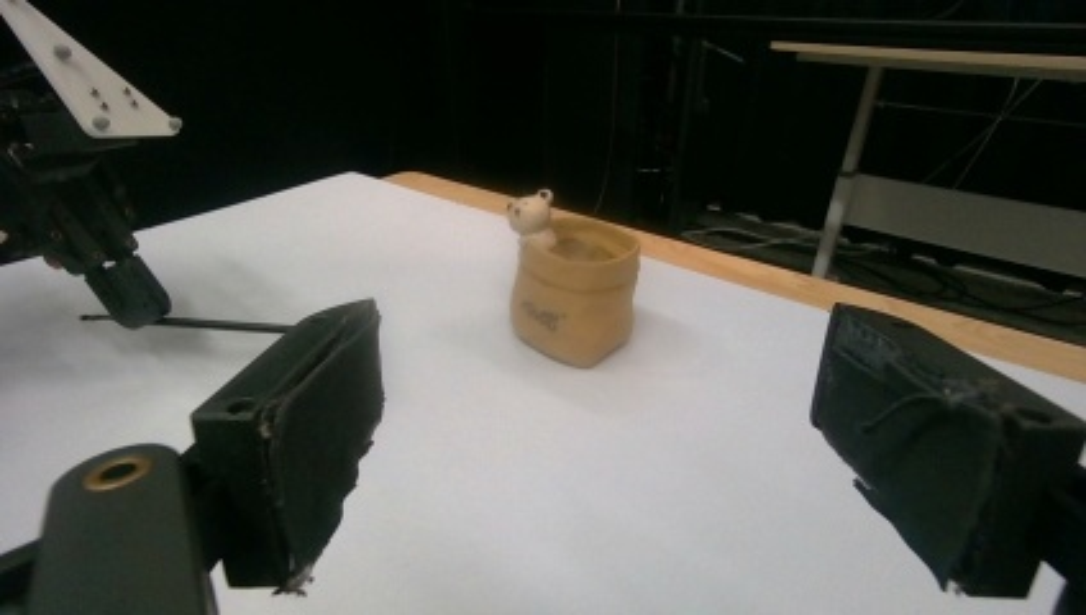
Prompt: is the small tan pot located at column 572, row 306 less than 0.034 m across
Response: no

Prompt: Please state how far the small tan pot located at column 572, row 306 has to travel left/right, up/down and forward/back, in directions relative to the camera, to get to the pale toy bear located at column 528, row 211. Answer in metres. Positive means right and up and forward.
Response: [-0.027, +0.058, +0.000]

